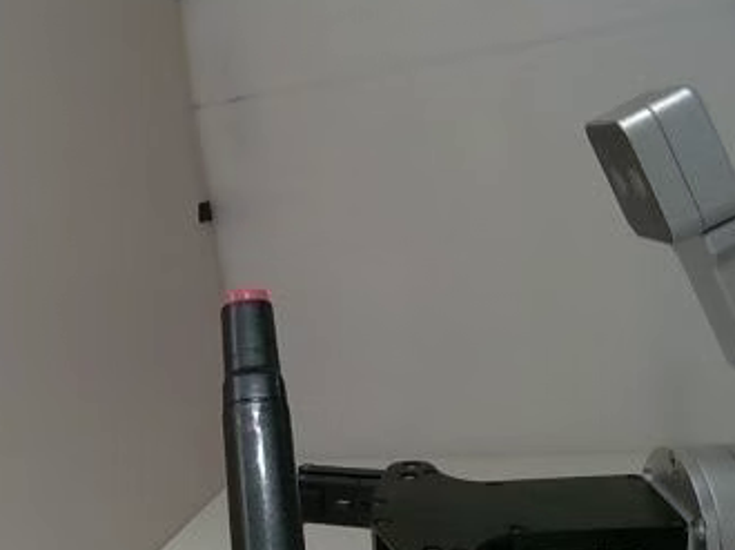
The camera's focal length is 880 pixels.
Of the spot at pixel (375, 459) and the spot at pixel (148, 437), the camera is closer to the spot at pixel (148, 437).
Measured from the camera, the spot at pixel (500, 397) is 79.9 cm away.
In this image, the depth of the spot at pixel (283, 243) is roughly 81.1 cm.
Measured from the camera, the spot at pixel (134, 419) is 67.0 cm away.
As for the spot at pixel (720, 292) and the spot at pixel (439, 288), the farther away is the spot at pixel (439, 288).
